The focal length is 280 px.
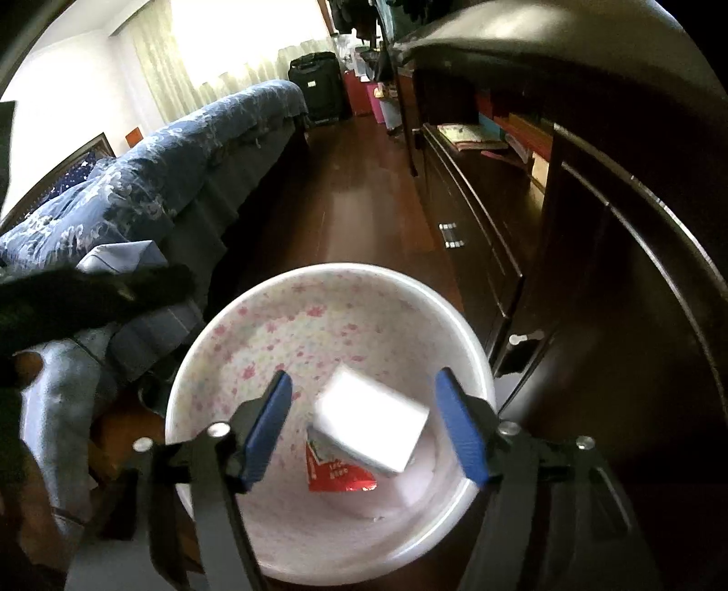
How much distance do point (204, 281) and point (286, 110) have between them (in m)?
1.15

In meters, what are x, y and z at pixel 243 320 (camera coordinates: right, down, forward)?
(-0.102, 0.016, 0.219)

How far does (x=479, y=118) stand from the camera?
22.78 inches

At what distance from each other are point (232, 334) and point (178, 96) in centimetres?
350.7

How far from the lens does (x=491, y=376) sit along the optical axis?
137 mm

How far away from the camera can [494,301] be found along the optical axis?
35.0 cm

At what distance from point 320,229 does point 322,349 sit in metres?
0.84

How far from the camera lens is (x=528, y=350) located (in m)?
0.25

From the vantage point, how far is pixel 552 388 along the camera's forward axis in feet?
0.66

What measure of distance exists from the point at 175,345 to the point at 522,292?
1.860ft

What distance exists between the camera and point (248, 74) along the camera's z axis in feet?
6.38

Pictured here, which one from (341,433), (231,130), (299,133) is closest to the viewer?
(341,433)

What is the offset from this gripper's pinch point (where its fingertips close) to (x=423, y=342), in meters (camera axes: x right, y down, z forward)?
(0.045, -0.004, 0.089)

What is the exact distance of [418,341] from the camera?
0.735 ft

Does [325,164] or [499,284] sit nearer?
[499,284]

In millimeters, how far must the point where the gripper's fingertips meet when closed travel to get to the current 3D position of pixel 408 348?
125

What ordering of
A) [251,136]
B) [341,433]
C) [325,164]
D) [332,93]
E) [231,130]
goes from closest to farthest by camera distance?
[341,433] → [231,130] → [251,136] → [325,164] → [332,93]

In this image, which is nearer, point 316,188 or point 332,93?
point 316,188

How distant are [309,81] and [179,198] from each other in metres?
2.09

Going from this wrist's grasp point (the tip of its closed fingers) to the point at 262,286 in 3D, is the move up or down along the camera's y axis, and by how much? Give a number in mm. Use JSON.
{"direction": "up", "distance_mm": 49}

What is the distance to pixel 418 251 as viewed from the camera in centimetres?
84.9

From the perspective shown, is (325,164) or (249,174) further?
(325,164)

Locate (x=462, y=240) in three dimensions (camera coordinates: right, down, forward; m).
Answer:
(0.181, -0.114, 0.490)

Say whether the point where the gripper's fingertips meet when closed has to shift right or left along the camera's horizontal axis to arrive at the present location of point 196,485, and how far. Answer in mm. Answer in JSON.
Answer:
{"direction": "left", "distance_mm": 41}

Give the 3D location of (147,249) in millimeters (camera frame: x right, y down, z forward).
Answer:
(-342, -82, 334)

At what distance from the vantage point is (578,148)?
0.11 m

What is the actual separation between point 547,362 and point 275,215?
1.23 m
